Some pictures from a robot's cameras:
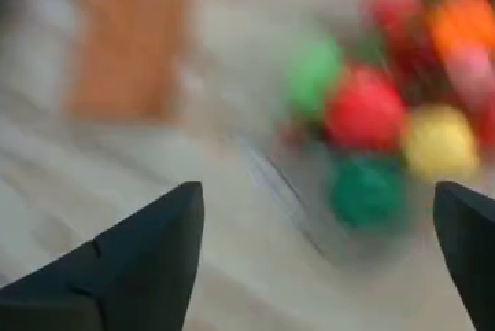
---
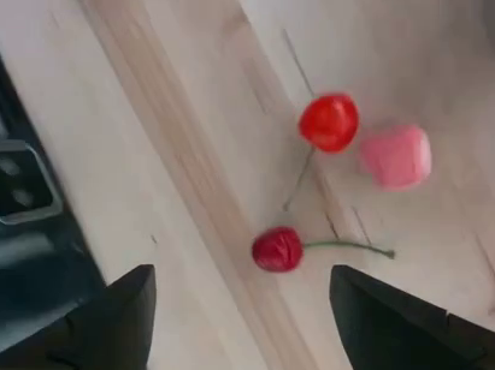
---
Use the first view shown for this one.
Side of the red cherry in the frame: right.
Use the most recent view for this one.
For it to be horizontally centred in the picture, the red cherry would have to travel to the left.
